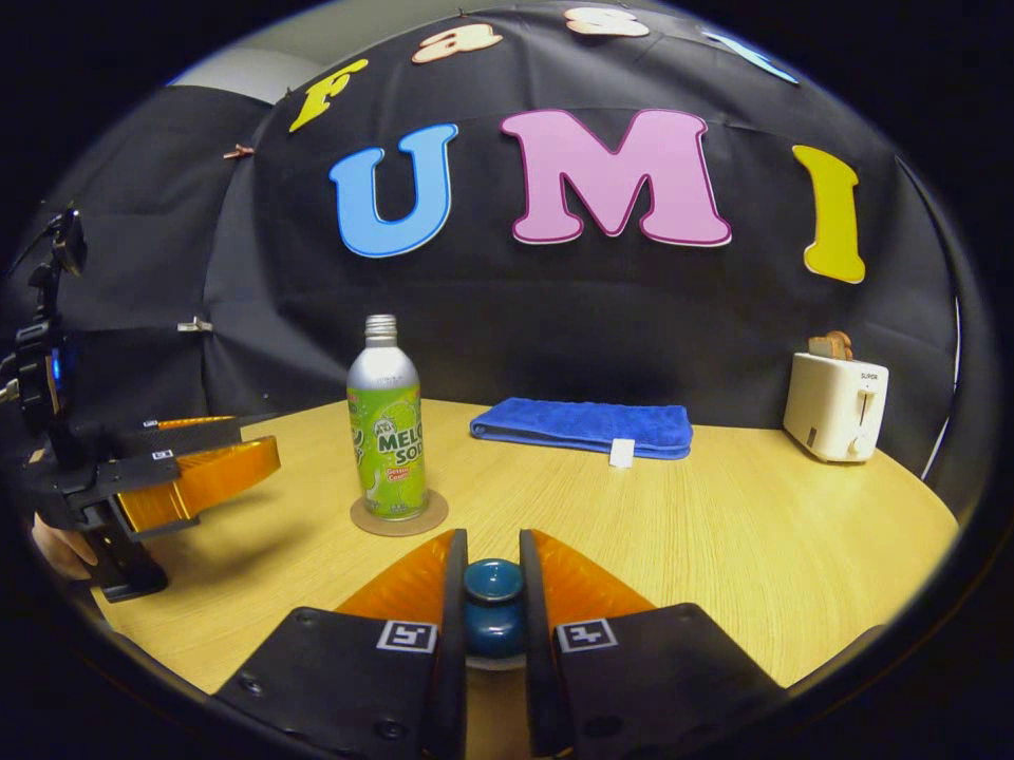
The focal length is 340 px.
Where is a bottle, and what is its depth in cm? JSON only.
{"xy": [383, 410], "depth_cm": 26.8}
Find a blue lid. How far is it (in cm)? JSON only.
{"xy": [491, 578], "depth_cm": 10.2}
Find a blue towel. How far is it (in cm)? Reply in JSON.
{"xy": [547, 423], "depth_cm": 56.4}
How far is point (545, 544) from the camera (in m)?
0.126
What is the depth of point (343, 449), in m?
0.486
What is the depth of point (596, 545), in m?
0.252
